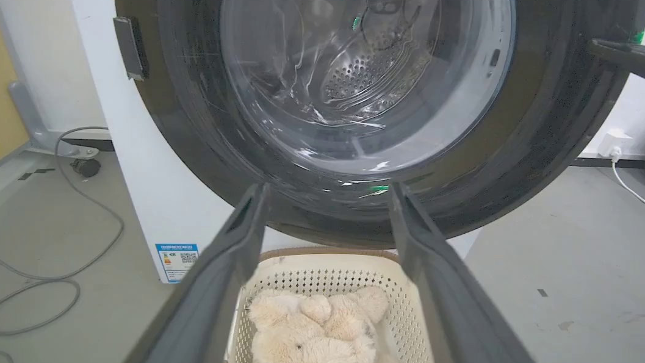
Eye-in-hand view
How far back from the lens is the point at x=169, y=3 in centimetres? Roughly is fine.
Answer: It's about 30 cm away.
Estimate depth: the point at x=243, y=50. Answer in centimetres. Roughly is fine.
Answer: It's about 38 cm away.
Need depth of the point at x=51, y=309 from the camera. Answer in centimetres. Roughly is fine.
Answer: Estimated at 57 cm.
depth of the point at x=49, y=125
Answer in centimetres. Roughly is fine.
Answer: Approximately 94 cm.
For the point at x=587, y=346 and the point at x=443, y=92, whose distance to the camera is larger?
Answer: Looks like the point at x=587, y=346.
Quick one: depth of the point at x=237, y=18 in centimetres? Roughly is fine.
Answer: Around 35 cm.
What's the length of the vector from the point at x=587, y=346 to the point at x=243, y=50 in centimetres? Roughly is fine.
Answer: approx 84 cm
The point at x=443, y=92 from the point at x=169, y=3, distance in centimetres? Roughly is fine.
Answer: ~36 cm
